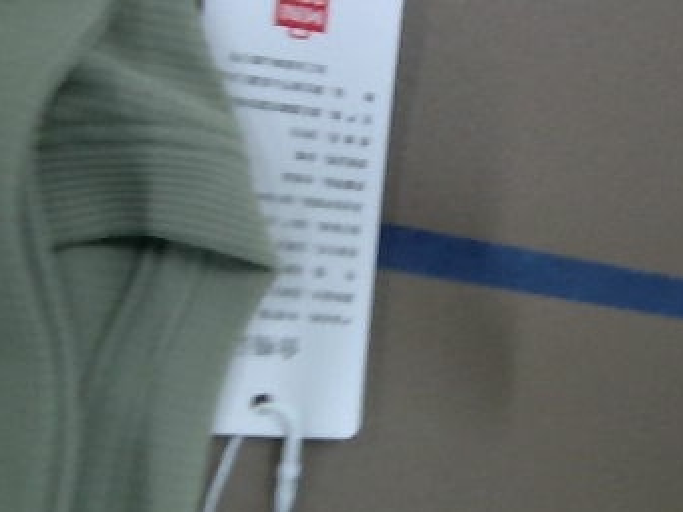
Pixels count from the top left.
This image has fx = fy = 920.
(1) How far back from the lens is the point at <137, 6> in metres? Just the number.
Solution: 0.181
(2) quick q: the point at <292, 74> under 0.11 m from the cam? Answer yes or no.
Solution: No.
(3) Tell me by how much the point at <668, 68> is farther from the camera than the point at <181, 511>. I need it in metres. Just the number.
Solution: 0.030
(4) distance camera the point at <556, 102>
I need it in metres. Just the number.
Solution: 0.208
